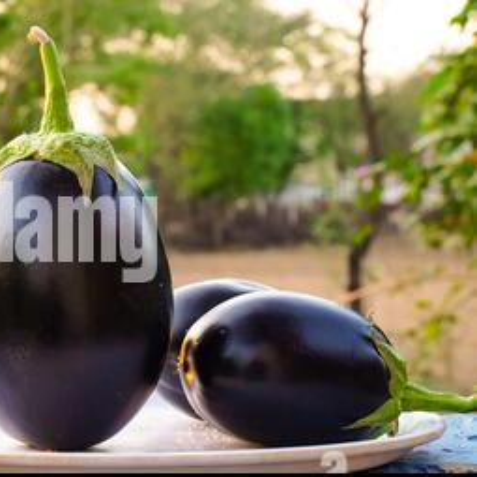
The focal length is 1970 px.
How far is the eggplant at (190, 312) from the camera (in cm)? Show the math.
Edges: (247, 280), (176, 408)
Actual span: about 5.5 cm
Span in the image = sqrt((247 - 176)^2 + (408 - 280)^2) = 146 px
Depth = focal length * actual span / span in the image = 1970 * 5.5 / 146 = 74.2 cm
